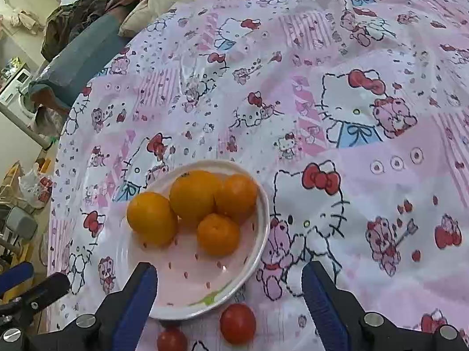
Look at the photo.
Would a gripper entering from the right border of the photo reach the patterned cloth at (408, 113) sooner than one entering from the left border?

yes

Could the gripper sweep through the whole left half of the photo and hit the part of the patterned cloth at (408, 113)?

no

